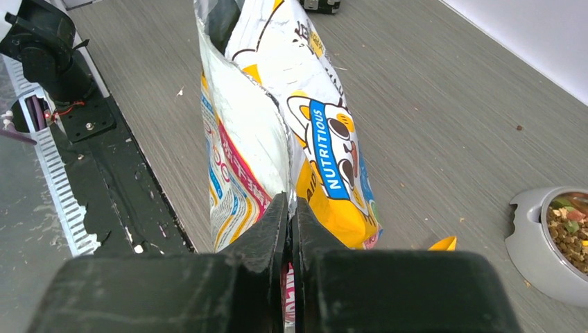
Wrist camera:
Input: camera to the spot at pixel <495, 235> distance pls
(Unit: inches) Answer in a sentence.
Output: In camera coordinates, the spot at pixel <495, 235> has a depth of 16.7 inches.
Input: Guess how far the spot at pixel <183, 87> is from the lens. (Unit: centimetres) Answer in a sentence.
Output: The depth of the spot at pixel <183, 87> is 52.5 centimetres.
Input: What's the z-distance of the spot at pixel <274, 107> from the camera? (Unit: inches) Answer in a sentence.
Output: In camera coordinates, the spot at pixel <274, 107> has a depth of 5.7 inches.
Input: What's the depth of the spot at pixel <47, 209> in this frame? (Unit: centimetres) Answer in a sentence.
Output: The spot at pixel <47, 209> is at a depth of 40.9 centimetres.
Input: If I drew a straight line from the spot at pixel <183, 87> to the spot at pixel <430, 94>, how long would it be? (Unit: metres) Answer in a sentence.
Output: From the spot at pixel <183, 87> to the spot at pixel <430, 94> it is 0.444 metres.
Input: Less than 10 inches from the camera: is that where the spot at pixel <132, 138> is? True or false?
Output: False.
